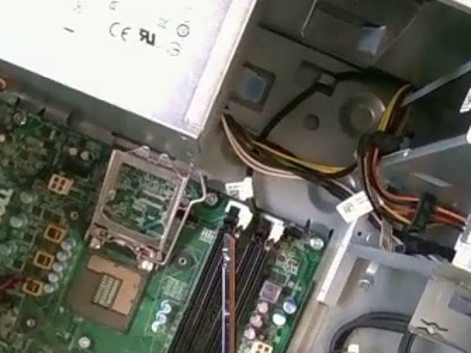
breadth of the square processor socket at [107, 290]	4.3 cm
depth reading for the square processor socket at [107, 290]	35.4 cm
